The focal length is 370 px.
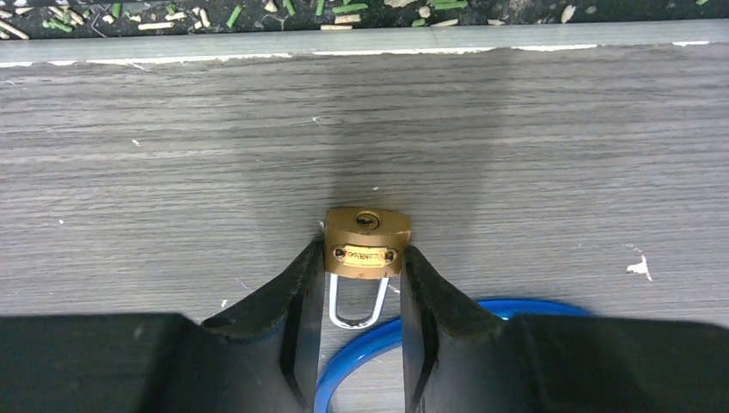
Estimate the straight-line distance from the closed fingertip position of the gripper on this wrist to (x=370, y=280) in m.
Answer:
0.021

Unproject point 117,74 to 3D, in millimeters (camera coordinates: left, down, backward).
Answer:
(66, -36, -98)

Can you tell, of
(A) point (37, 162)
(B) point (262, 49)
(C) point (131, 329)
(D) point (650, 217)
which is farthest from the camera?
(D) point (650, 217)

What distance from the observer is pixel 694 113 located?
11.1 centimetres

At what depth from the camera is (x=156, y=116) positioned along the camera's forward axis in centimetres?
10.7

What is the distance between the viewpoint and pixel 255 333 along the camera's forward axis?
6.1cm

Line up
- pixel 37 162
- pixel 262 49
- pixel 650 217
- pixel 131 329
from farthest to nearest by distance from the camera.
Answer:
pixel 650 217 > pixel 37 162 > pixel 262 49 > pixel 131 329

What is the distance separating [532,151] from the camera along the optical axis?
0.390 ft

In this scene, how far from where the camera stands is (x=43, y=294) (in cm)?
16.7

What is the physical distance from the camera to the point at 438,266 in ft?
0.525

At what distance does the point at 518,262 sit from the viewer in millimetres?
160

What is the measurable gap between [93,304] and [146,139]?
0.109 meters

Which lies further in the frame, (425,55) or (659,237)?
(659,237)

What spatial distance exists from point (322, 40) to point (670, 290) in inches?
7.81

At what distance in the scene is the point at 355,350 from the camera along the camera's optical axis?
0.649 feet

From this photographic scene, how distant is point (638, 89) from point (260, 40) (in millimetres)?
107

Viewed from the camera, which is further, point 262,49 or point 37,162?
point 37,162

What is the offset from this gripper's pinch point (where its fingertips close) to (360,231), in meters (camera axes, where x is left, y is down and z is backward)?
(-0.001, -0.010, 0.023)

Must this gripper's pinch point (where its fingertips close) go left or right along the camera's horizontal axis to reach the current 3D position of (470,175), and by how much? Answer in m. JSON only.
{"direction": "right", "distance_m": 0.038}

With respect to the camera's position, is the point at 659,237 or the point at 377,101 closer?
the point at 377,101

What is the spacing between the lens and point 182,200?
0.425 feet

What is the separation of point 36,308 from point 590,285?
262 millimetres

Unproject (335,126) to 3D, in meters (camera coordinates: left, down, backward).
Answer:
(0.008, -0.024, -0.111)

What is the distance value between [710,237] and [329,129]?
162mm

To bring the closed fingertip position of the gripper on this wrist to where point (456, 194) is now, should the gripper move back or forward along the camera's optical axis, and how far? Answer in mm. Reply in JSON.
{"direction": "back", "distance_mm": 18}

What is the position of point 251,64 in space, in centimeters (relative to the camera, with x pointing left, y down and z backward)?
(3.0, -3.8, -9.7)
